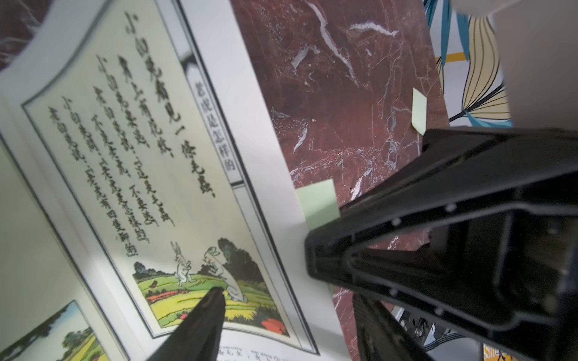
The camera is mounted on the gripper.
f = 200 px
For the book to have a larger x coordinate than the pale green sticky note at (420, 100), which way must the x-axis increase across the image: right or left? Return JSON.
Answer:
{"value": "left"}
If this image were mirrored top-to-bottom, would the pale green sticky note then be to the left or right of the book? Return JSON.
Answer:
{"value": "right"}
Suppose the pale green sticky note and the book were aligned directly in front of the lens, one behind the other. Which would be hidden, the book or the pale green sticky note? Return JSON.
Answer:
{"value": "the pale green sticky note"}
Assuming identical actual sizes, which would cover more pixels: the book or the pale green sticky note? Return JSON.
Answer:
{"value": "the book"}
